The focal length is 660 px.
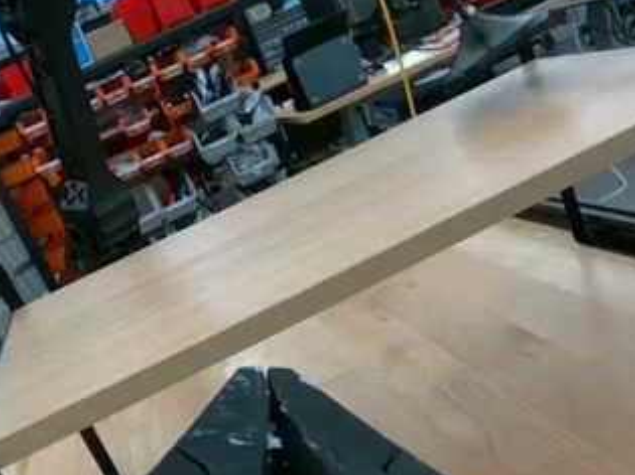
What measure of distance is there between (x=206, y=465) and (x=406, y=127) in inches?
15.61

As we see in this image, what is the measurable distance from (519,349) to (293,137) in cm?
235.7

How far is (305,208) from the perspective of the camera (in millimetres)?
365

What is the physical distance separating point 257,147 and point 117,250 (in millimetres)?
1886

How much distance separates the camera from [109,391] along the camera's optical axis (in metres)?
0.243

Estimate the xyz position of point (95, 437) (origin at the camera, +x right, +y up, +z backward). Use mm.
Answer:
(-171, -156, -475)

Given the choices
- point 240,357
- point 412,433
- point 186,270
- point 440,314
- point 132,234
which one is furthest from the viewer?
point 132,234

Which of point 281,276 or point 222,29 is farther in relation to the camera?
point 222,29

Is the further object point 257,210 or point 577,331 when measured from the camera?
point 577,331

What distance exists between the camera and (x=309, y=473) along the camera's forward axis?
0.072 meters

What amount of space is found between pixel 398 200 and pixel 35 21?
17.77 inches

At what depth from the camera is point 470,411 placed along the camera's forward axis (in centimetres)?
39.9

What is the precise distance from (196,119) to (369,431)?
2.533 m

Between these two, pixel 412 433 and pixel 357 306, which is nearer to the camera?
pixel 412 433

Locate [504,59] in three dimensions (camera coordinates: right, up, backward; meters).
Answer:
(0.116, 0.113, -0.453)

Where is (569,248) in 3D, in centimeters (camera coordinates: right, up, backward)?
(19.1, -1.0, -54.9)

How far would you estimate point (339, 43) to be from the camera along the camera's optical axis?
2654 mm

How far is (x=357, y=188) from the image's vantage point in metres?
0.362

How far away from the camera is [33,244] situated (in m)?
2.730

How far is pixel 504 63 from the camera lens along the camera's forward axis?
0.479m

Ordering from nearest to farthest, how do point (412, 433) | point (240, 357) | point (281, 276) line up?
point (281, 276) < point (412, 433) < point (240, 357)

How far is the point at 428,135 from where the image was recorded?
0.406 metres

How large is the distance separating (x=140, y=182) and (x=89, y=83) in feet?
1.385
